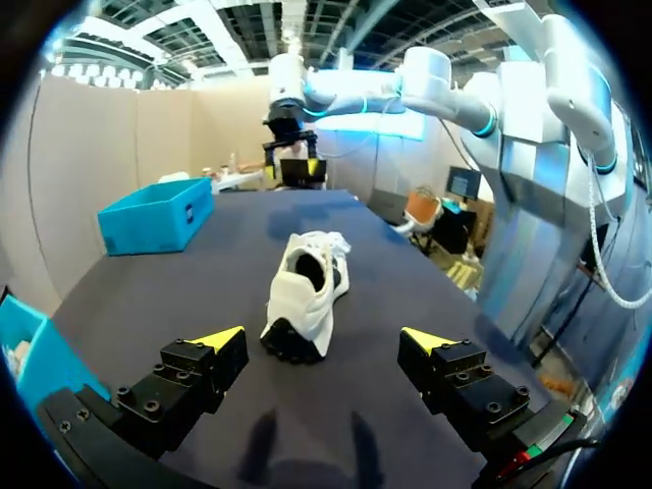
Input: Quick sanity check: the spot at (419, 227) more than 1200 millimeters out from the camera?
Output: yes
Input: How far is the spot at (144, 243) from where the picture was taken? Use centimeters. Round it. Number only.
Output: 43
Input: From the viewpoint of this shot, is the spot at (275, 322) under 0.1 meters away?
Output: no
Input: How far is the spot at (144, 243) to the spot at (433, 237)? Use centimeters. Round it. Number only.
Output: 272
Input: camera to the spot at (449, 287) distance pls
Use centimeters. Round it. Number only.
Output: 41
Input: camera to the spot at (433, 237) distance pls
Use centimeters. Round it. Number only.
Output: 243
